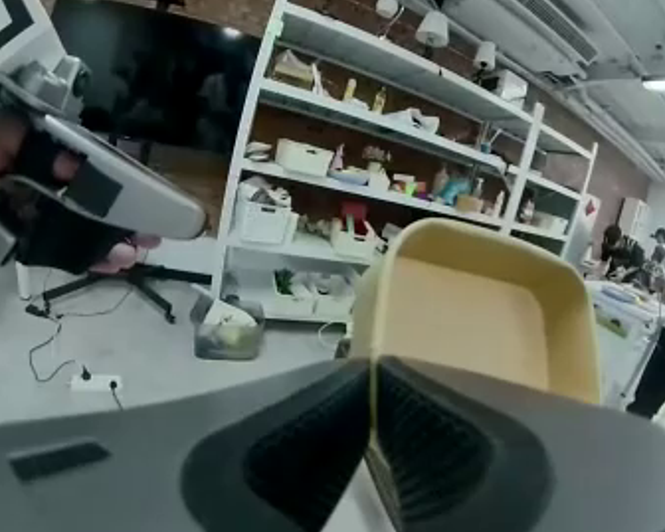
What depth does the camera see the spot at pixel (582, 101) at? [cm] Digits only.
230.6

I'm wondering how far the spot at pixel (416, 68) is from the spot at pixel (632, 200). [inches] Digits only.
192.2

